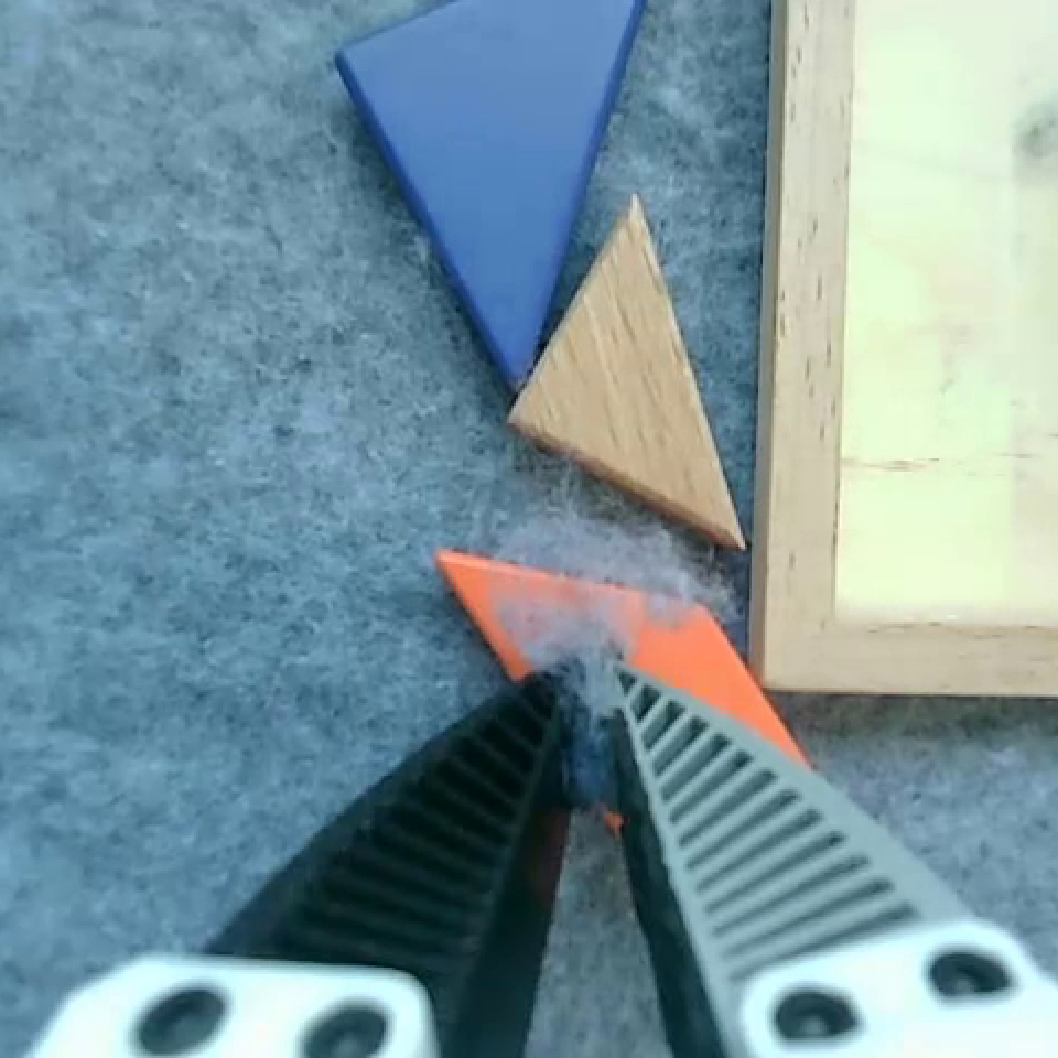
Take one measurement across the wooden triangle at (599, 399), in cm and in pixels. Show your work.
Actual span ≈ 2.3 cm
Opposite edges: (514, 426), (691, 371)
Apparent span = √((691 - 514)² + (426 - 371)²) = 185 px
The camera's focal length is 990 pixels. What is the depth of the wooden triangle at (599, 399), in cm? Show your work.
Depth = focal length · actual span / apparent span = 990 · 2.3 / 185 = 12.3 cm
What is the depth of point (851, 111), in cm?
13.2
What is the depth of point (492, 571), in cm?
12.3
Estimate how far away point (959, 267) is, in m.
0.14
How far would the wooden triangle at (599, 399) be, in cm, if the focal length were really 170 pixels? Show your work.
Depth = focal length · actual span / apparent span = 170 · 2.3 / 185 = 2.1 cm
